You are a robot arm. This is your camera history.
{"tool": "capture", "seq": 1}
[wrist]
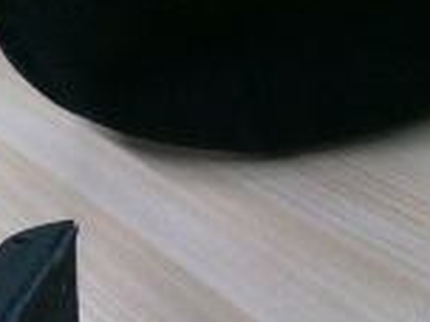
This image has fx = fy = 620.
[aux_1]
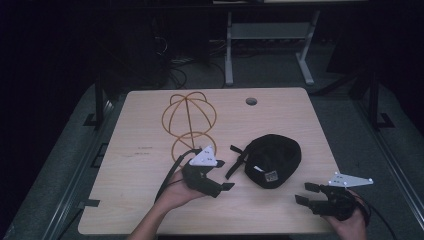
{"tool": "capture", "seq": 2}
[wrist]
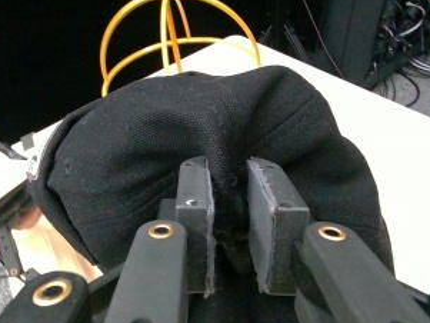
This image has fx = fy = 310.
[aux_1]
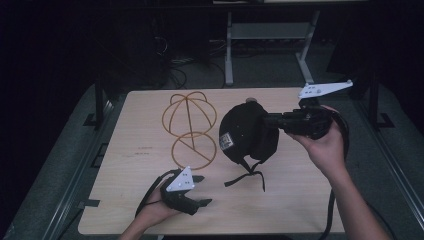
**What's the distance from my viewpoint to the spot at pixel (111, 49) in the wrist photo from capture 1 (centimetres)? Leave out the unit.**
14.0

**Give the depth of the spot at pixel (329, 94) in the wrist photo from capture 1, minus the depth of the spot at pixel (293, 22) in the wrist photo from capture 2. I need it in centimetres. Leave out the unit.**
-140.1

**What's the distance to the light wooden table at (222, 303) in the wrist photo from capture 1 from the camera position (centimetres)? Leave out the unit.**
14.2

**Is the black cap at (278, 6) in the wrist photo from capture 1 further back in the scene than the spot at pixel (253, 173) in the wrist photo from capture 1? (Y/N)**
N

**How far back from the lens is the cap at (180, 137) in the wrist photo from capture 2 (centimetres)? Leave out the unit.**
11.2

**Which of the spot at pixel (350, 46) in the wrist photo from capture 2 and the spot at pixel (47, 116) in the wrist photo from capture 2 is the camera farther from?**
spot at pixel (350, 46) in the wrist photo from capture 2

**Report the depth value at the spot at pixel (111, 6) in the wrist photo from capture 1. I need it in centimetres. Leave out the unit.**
13.1

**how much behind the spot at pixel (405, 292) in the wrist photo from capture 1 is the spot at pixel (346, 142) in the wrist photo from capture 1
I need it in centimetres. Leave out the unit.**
3.2

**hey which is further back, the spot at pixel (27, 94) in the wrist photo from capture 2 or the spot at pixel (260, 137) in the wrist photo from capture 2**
spot at pixel (27, 94) in the wrist photo from capture 2

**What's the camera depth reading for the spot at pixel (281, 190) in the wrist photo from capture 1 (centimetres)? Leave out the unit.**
16.1

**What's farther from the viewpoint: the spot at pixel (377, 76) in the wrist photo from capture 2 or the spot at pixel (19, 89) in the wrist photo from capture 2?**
spot at pixel (377, 76) in the wrist photo from capture 2

